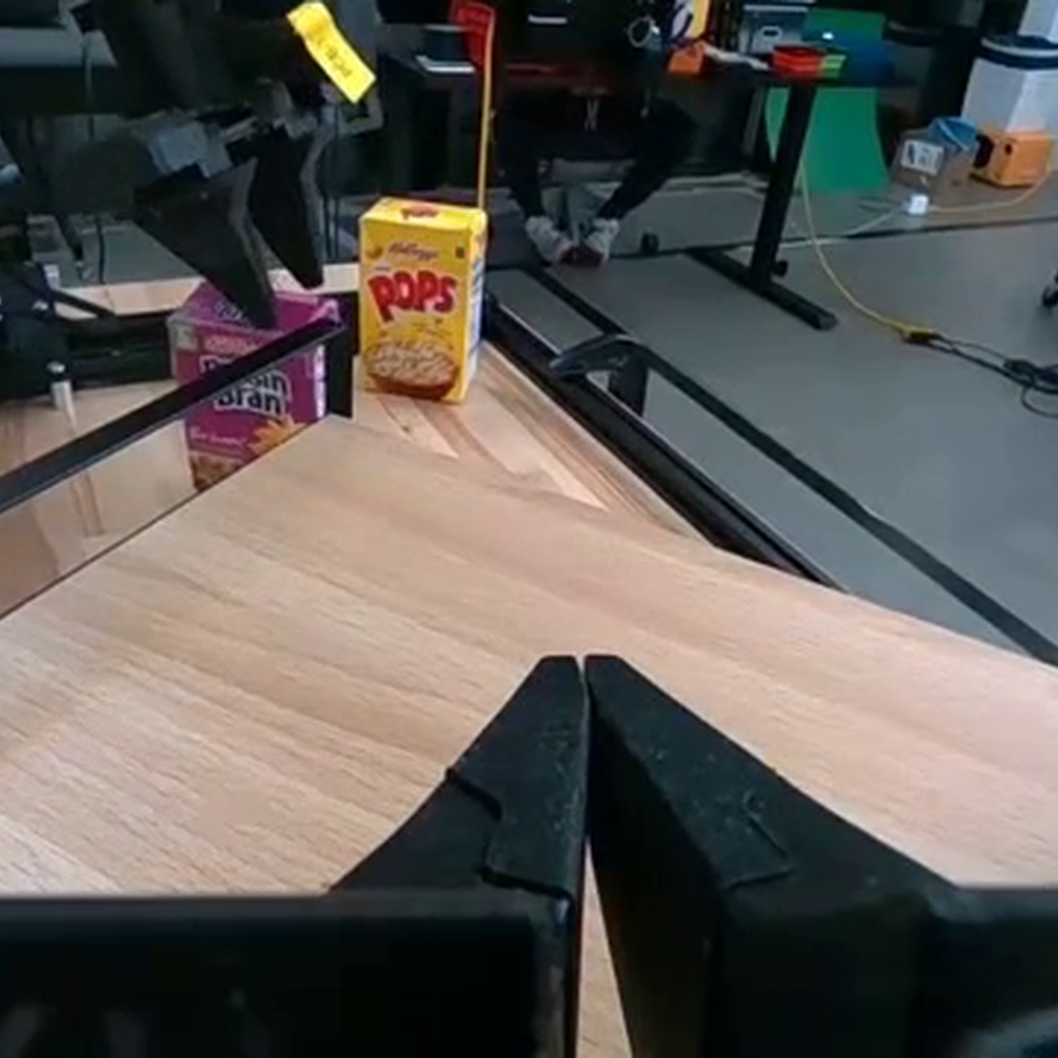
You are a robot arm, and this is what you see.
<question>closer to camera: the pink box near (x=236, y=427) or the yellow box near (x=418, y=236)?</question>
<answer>The pink box</answer>
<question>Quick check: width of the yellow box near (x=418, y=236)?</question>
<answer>0.080 meters</answer>
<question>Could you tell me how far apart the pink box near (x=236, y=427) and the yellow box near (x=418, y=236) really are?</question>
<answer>0.191 meters</answer>
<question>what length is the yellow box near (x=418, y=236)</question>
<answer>0.126 meters</answer>
